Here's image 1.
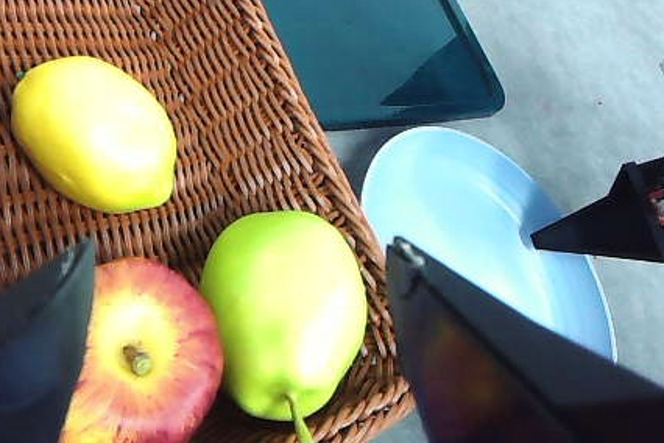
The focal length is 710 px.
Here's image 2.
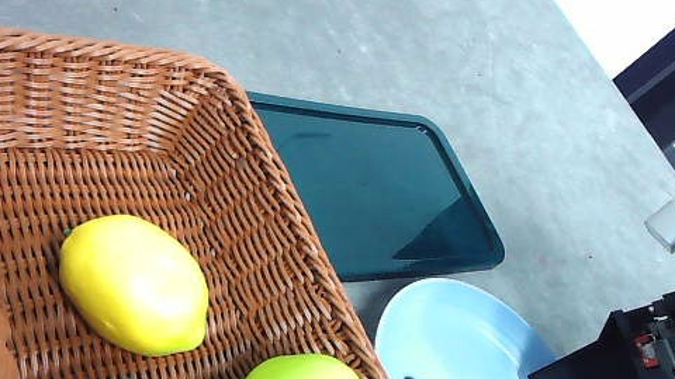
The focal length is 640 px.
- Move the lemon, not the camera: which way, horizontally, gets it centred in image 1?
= right
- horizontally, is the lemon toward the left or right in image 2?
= left
